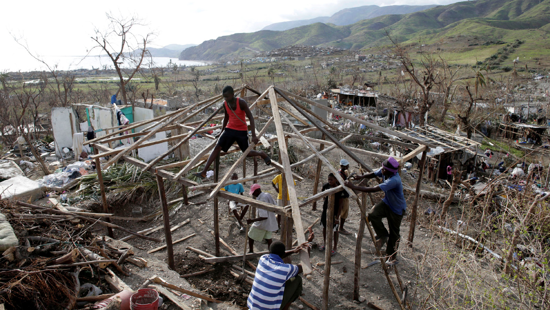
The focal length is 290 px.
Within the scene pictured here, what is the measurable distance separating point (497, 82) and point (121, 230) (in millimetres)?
33187

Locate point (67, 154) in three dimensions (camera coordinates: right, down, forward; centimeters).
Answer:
(-872, -1, 1197)

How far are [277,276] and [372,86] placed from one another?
2657 centimetres

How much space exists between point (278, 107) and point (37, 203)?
7.02 metres

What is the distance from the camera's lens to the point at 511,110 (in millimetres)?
20156

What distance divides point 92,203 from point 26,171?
16.2 feet

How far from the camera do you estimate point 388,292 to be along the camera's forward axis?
191 inches

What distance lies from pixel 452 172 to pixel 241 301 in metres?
9.31

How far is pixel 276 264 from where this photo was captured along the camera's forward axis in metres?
3.03

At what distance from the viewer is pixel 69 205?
23.2ft

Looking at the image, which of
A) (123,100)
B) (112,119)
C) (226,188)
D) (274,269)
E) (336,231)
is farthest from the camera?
(123,100)

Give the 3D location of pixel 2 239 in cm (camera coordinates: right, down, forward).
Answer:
(-336, 104, 351)

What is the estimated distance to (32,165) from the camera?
1035 cm

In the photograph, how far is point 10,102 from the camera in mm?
17453

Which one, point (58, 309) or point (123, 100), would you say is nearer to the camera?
point (58, 309)

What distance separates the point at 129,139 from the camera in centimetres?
1108

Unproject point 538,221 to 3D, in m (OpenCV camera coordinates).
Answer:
(3.75, 0.95, 4.07)

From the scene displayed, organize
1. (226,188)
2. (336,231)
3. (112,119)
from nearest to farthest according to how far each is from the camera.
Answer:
(336,231)
(226,188)
(112,119)

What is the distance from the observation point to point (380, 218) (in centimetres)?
462

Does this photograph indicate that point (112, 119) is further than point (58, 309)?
Yes

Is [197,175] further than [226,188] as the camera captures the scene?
No

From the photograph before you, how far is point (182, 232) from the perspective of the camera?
263 inches

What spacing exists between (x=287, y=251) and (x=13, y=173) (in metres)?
10.2
